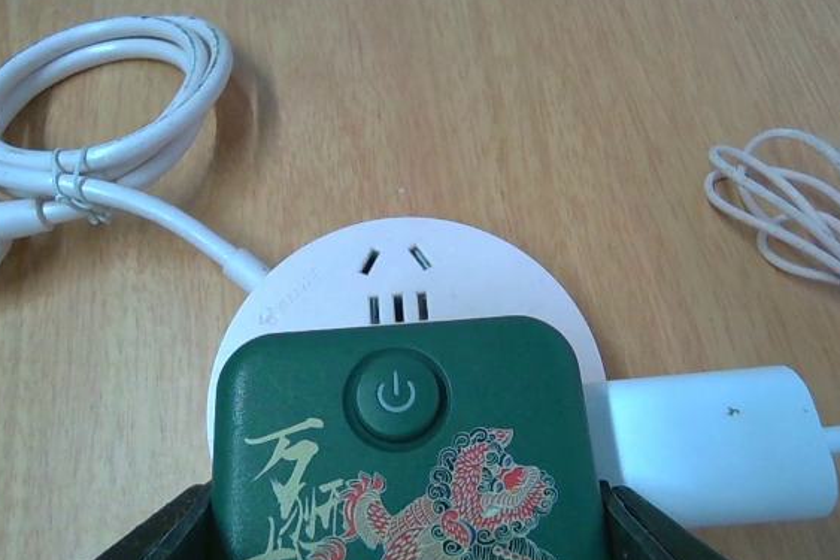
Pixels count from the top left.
To wedge a folded napkin into the gap between the round white socket and the white charger, which side of the white charger should it go against, from the camera's view: left or right? Left
If a scanner bar swept this photo starting at its right side, which would it pass over later, the white charger or the round white socket? The round white socket
Discarding the one that sits higher in the picture, which of the round white socket or the green plug is kept? The green plug
If y counts upward from the bottom of the image, does max(y of the green plug, y of the round white socket) equal the y of the green plug? No
Suppose scene points in front of the lens get negative z values. Which object's z is the maximum of the two, the round white socket or the green plug? The green plug
